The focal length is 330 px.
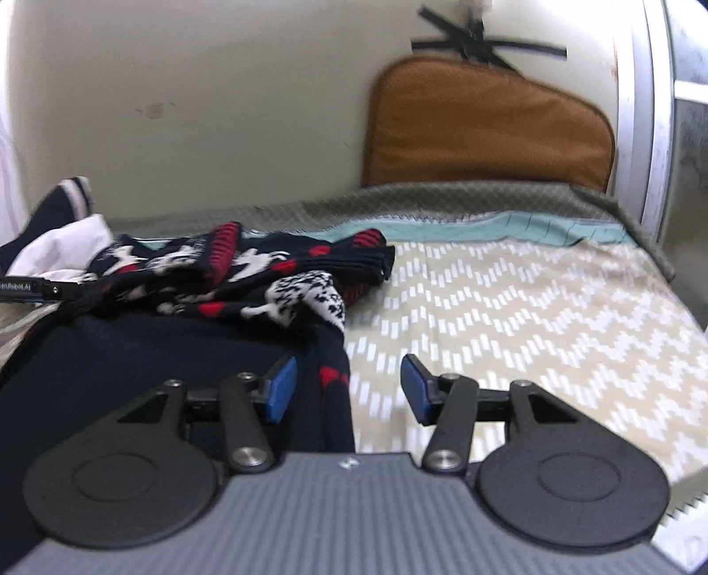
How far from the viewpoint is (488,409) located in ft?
0.30

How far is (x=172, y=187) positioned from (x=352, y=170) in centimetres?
33.6

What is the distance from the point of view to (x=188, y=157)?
474mm

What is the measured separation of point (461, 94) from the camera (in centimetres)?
37.2

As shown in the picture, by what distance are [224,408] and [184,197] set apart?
1.831ft

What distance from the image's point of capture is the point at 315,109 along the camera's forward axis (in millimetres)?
419

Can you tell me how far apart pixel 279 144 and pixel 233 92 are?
12.3cm

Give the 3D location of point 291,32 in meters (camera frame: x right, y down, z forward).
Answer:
(-0.100, -0.393, 0.360)

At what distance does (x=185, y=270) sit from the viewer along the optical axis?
22.9 centimetres

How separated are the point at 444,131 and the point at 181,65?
0.45 metres

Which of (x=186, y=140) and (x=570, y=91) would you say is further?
(x=186, y=140)

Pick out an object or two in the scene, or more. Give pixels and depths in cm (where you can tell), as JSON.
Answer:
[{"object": "beige zigzag sheet", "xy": [531, 301]}, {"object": "brown cushion", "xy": [482, 128], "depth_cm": 38.1}]

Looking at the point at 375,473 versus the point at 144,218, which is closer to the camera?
the point at 375,473

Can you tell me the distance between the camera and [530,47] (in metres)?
0.32

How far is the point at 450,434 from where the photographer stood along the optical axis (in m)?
0.07

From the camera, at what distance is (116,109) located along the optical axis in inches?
16.60

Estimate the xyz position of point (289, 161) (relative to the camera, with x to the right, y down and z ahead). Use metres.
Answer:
(-0.107, -0.207, 0.462)
